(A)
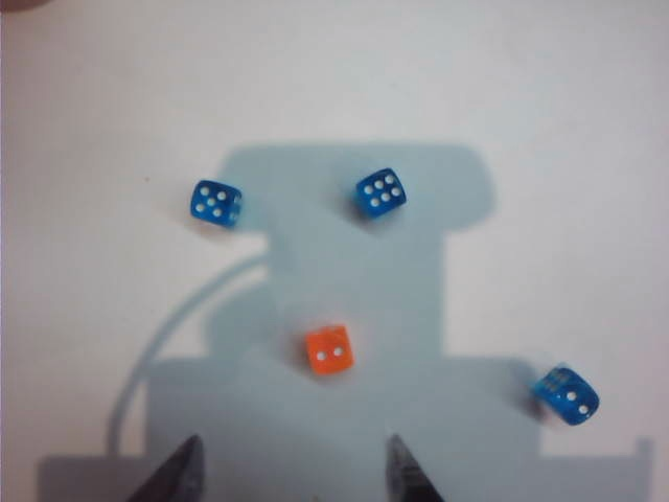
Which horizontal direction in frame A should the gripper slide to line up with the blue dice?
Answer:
right
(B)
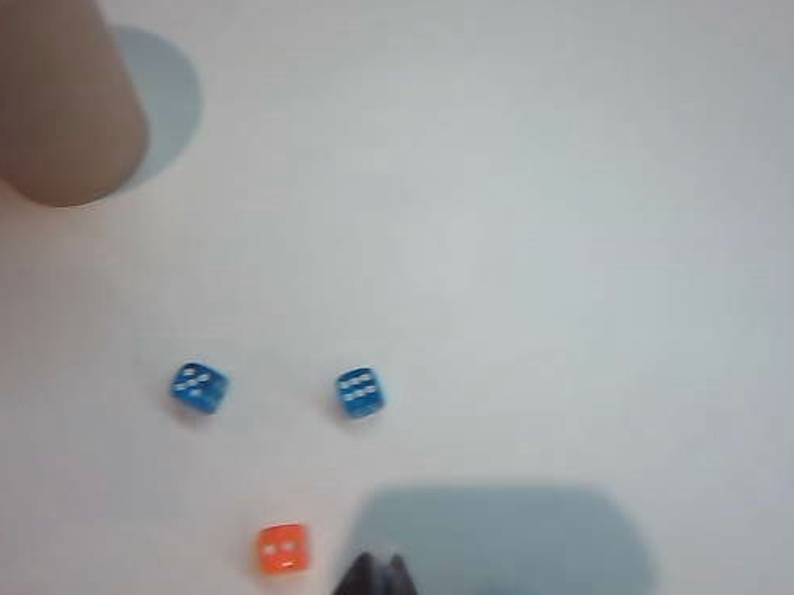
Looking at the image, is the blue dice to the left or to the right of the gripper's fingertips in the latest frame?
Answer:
left
